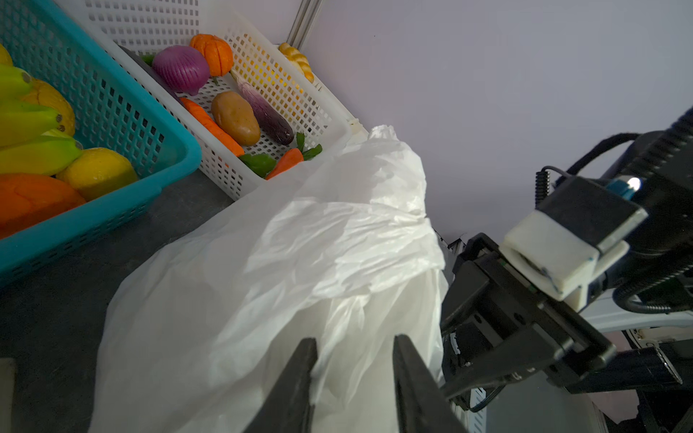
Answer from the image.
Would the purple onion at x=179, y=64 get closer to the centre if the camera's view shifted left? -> yes
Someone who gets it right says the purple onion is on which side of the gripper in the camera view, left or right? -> left
